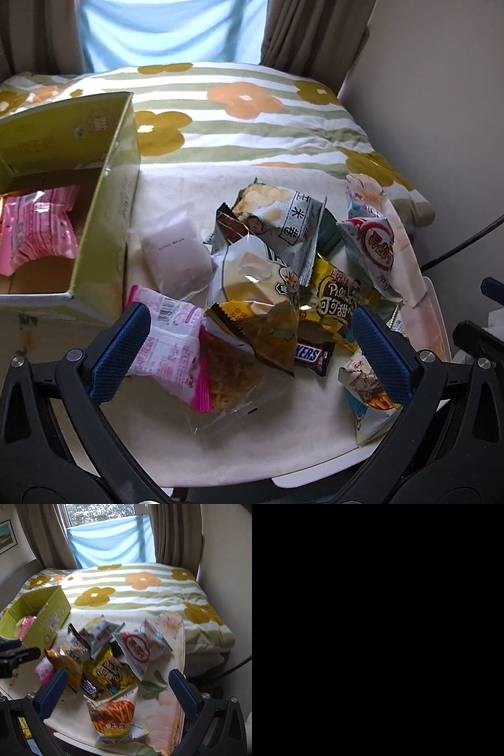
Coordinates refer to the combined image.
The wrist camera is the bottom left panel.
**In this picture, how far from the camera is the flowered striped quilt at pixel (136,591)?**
about 82 cm

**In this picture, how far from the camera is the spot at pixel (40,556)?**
about 112 cm

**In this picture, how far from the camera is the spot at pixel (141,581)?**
about 90 cm

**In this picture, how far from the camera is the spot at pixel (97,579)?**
about 100 cm

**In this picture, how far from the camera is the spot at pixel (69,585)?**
about 101 cm

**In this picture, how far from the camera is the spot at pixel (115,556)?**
about 133 cm

